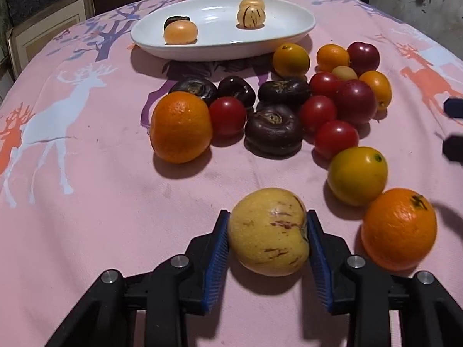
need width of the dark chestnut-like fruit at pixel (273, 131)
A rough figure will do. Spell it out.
forty millimetres
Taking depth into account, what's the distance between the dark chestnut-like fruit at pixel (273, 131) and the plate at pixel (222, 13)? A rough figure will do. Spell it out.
three hundred twenty-three millimetres
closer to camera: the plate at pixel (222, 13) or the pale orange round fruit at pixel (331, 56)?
the pale orange round fruit
